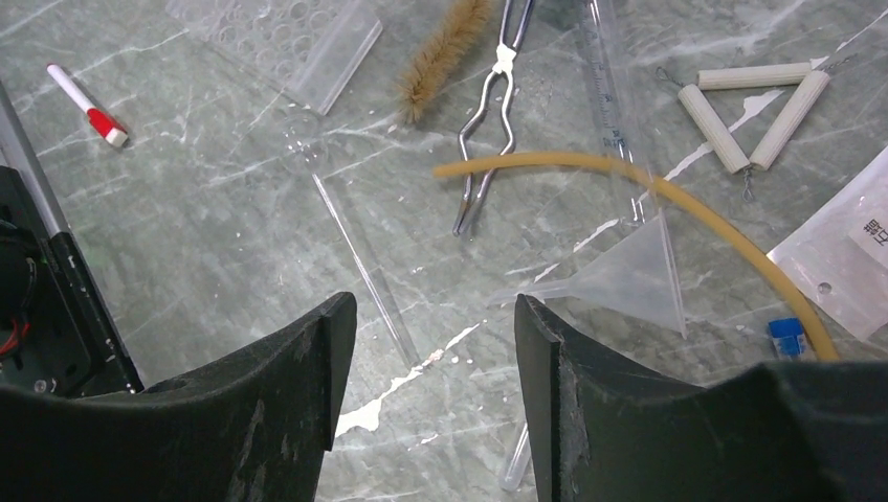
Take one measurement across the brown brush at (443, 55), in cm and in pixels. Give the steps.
Physical span ≈ 2.5 cm
Edge pixels: (425, 42), (456, 65)
Apparent span = √((456 − 425)² + (65 − 42)²) = 39 px
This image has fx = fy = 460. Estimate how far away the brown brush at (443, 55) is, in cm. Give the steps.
Distance from the camera = focal length × physical span / apparent span = 460 × 2.5 / 39 = 29.5 cm
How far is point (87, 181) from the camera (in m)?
0.357
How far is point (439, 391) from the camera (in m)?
0.267
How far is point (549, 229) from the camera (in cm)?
26.6
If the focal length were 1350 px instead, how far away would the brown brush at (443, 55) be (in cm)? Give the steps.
Distance from the camera = focal length × physical span / apparent span = 1350 × 2.5 / 39 = 86.5 cm
